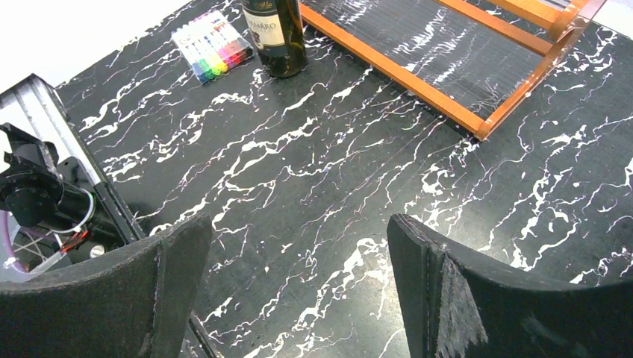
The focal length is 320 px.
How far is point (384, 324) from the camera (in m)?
0.351
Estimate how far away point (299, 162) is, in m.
0.446
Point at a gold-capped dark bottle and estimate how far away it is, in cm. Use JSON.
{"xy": [273, 18], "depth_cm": 41.0}
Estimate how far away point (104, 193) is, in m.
0.462
